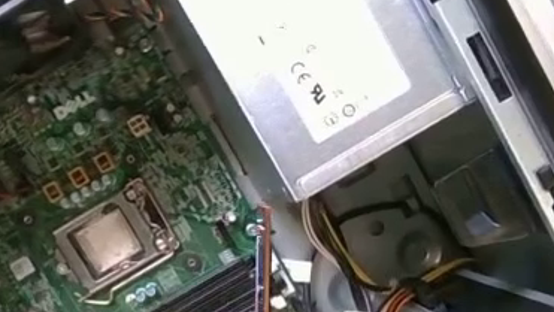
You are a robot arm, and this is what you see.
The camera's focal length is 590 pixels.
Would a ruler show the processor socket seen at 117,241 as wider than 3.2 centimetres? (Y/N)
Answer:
Y
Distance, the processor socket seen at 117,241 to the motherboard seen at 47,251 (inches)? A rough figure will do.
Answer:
2 inches
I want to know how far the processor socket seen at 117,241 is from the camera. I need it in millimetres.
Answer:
368 millimetres
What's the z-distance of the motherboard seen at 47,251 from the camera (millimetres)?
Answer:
373 millimetres
